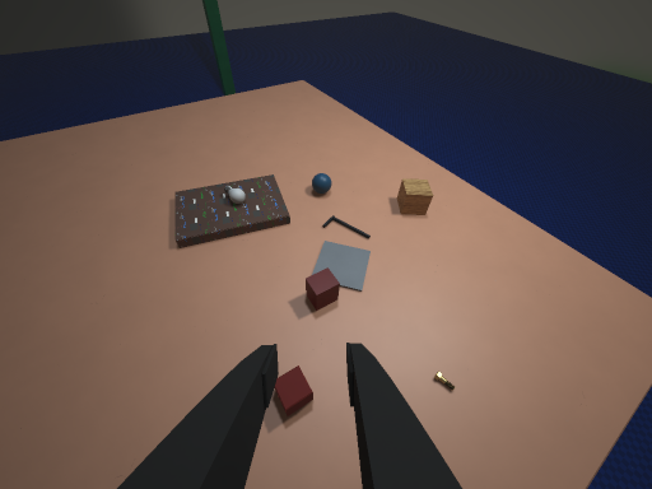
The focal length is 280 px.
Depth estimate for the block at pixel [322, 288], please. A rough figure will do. 37 cm
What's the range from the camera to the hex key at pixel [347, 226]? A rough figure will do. 50 cm
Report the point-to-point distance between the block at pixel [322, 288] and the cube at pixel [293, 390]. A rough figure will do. 12 cm
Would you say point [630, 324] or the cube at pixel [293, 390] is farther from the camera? Point [630, 324]
